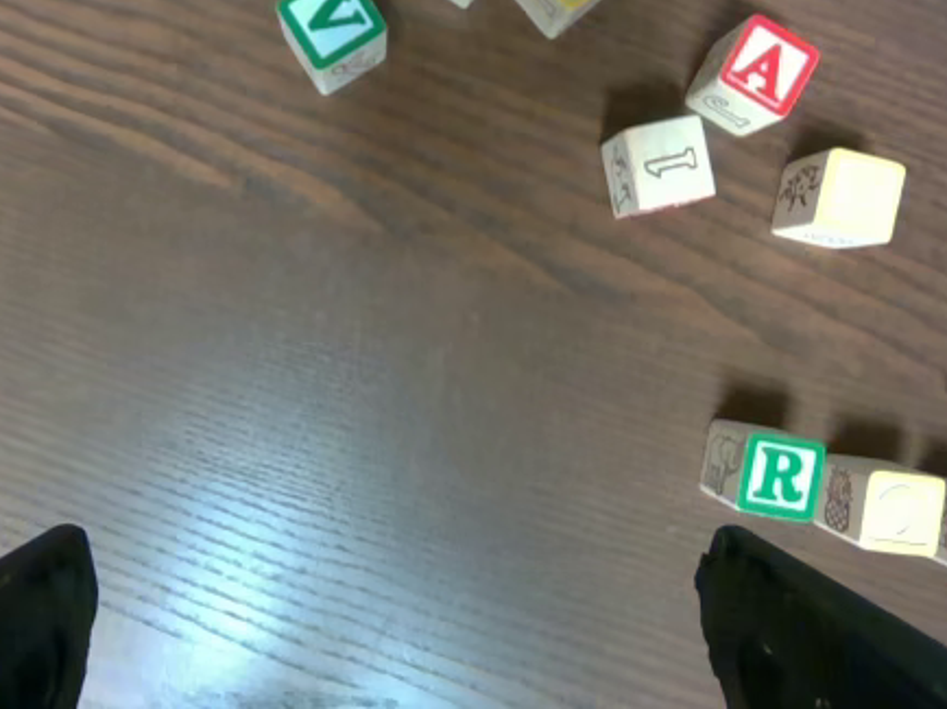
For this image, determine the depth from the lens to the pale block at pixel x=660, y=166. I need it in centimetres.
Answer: 25.5 cm
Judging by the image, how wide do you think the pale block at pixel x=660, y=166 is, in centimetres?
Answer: 3.7 cm
